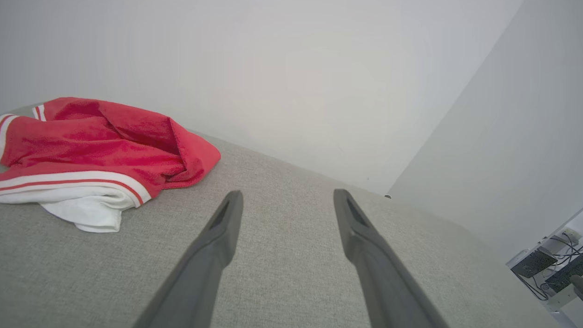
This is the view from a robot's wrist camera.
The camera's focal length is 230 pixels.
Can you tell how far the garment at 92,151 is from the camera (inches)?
Its depth is about 10 in.
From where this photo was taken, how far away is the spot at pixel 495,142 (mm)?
About 757 mm from the camera.
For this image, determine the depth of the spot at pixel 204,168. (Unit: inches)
It's about 12 in away.
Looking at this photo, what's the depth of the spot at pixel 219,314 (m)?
Approximately 0.20 m.
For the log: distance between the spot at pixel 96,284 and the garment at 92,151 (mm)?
Roughly 146 mm.
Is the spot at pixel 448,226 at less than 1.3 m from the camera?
yes
